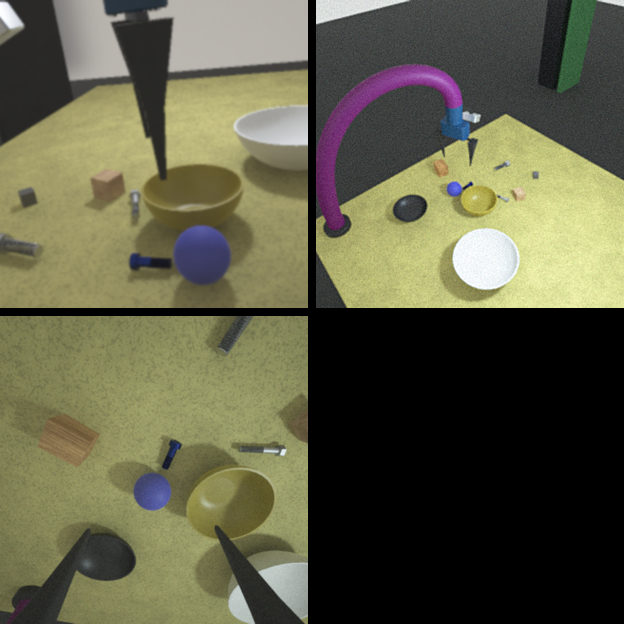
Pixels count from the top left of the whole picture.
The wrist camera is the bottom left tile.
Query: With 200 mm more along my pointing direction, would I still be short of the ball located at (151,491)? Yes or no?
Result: no
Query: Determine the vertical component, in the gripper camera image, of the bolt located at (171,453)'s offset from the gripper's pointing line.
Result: 24 mm up
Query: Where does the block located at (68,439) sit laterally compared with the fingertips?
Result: 102 mm to the left
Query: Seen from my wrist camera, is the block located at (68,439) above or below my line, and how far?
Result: 52 mm up
